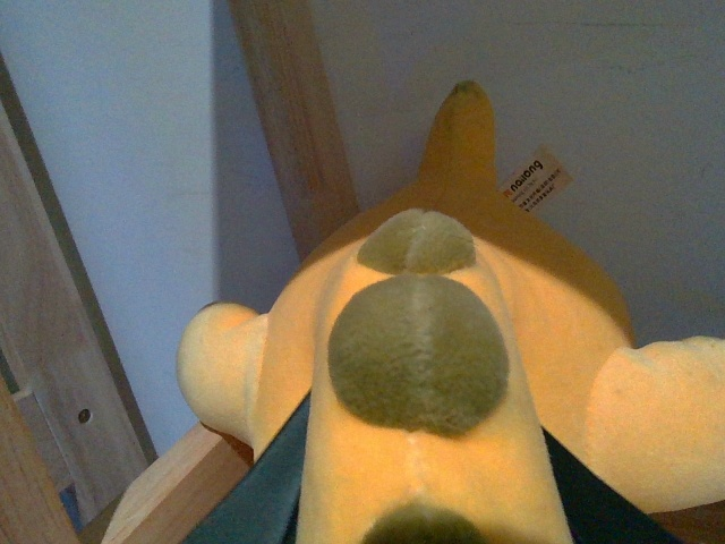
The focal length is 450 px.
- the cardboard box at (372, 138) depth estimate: Not visible.
- camera-to-orange-yellow plush toy at (453, 374) distance: 0.062 metres.
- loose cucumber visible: Nope.
